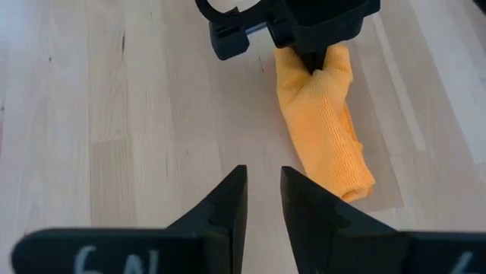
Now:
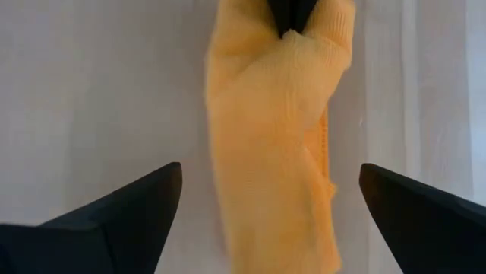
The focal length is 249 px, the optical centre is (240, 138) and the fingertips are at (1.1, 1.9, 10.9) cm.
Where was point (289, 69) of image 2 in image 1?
[320, 87]
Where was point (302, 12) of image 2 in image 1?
[319, 59]
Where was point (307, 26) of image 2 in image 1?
[323, 65]
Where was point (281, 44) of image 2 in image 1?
[312, 77]
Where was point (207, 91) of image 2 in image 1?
[280, 106]
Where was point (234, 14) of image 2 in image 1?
[285, 67]
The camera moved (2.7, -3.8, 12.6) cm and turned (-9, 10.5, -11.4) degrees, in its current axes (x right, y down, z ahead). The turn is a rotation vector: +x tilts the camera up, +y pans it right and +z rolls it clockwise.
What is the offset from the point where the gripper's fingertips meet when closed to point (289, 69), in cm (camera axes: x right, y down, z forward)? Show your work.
In image 1: (320, 87)
Lens distortion: small
Without the rotation = (320, 87) rotated by (9, -10.5, 11.4) degrees = (286, 61)
Shift in y = 61 − 69 = -8 px, too small to triangulate
Estimated depth ≈ 13.0 cm
Right of the camera = (x − centre x) × depth / focal length = (289 − 240) × 13.0 / 249 = 2.6 cm
Down from the camera = (y − centre y) × depth / focal length = (69 − 138) × 13.0 / 249 = -3.6 cm
Offset = (right, down, depth) − fingertips = (2.6, -3.6, 13.0) − (1.1, 1.9, 10.9) = (1.5, -5.5, 2.1) cm
Is that point where the fingertips would close? no
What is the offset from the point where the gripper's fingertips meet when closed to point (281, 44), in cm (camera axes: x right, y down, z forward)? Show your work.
In image 1: (312, 77)
Lens distortion: small
Without the rotation = (312, 77) rotated by (9, -10.5, 11.4) degrees = (281, 49)
Shift in y = 49 − 44 = 5 px, too small to triangulate
Estimated depth ≈ 14.0 cm
Right of the camera = (x − centre x) × depth / focal length = (281 − 240) × 14.0 / 249 = 2.3 cm
Down from the camera = (y − centre y) × depth / focal length = (44 − 138) × 14.0 / 249 = -5.3 cm
Offset = (right, down, depth) − fingertips = (2.3, -5.3, 14.0) − (1.1, 1.9, 10.9) = (1.2, -7.2, 3.1) cm
Is that point where the fingertips would close? no
